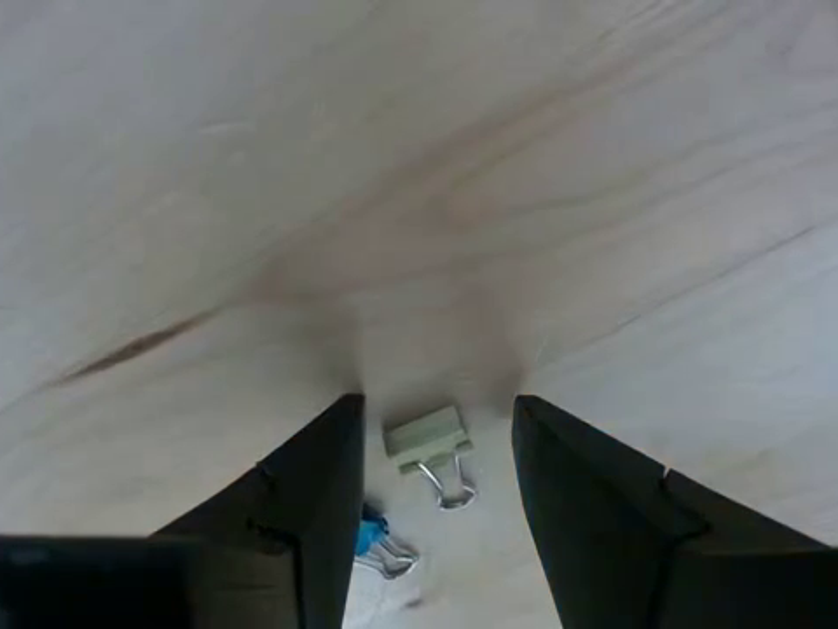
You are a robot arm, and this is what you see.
- Is the blue clip at pixel [379, 546] at a distance of less than 6 centimetres from the tips of the gripper fingers?
(A) Yes
(B) No
- (A) Yes
- distance from camera to the pale green binder clip at pixel [430, 435]?
(A) 54 centimetres
(B) 11 centimetres
(C) 18 centimetres
(D) 31 centimetres
- (B) 11 centimetres
